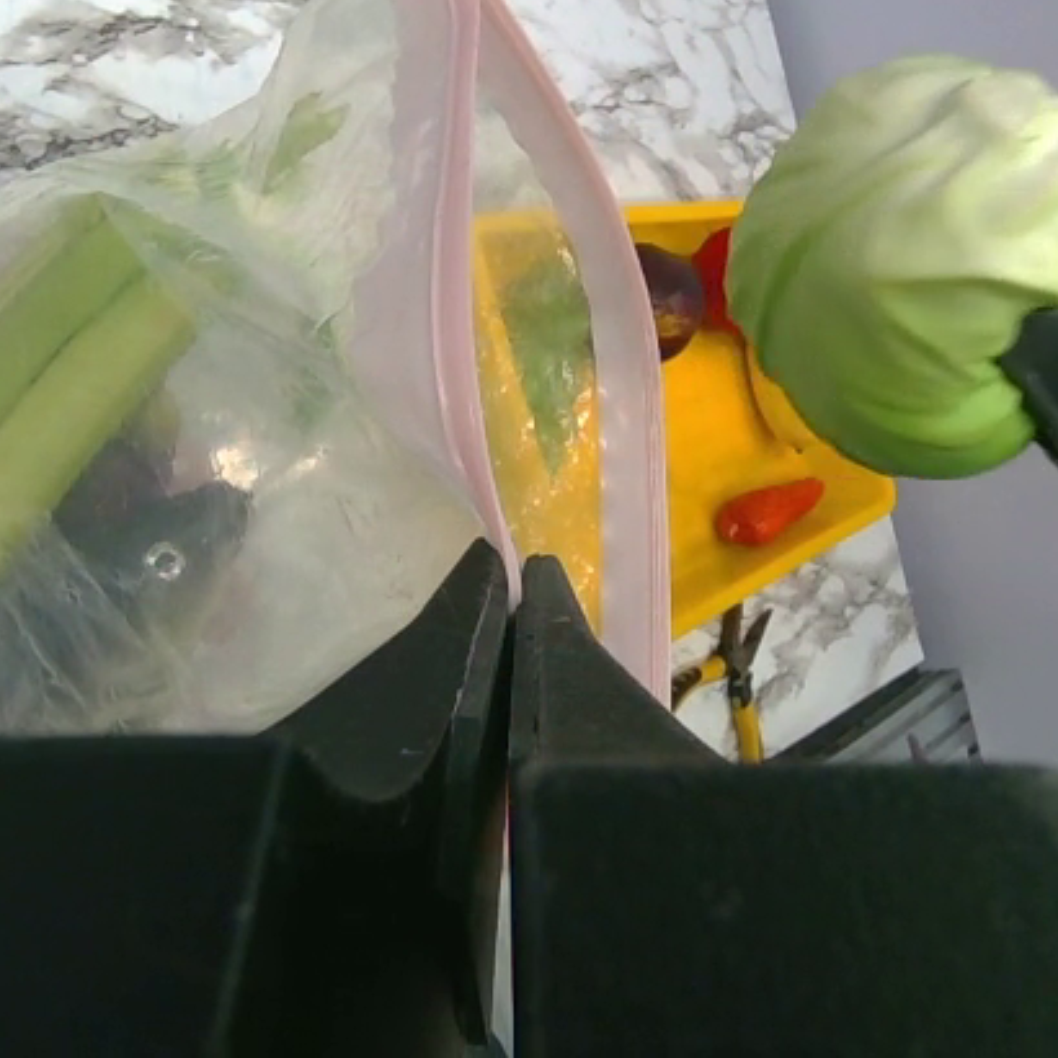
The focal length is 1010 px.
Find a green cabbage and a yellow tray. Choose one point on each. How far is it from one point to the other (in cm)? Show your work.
Green cabbage: pixel (945, 199), depth: about 21.1 cm
Yellow tray: pixel (728, 452), depth: about 73.1 cm
Gap across the image: about 7.0 cm
Depth gap = 73.1 - 21.1 = 52.0 cm
Total distance = sqrt(gap across the image^2 + depth gap^2) = sqrt(7.0^2 + 52.0^2) = 52.5 cm
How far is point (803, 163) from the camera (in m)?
0.232
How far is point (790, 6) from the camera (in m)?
0.931
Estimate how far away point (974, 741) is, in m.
0.910
